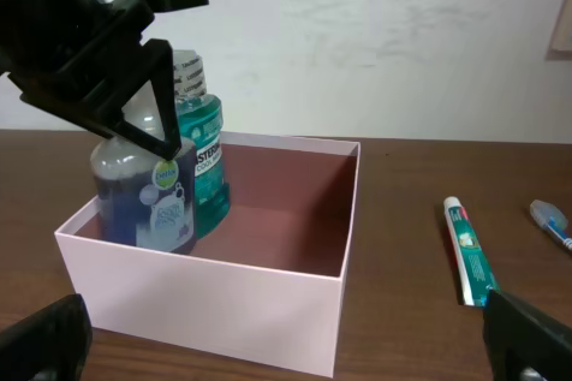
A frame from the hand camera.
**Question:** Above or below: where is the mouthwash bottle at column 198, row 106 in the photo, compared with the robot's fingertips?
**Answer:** above

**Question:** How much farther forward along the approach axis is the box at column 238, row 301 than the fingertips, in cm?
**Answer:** 11.6 cm

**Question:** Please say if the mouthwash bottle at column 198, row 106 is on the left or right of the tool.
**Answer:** left

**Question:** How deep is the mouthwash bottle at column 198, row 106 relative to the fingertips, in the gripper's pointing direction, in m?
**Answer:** 0.267 m

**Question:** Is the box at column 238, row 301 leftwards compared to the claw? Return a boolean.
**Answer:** true

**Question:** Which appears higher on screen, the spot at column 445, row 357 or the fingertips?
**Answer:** the fingertips

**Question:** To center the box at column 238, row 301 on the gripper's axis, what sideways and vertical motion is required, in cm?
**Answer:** left: 2.4 cm, down: 10.3 cm

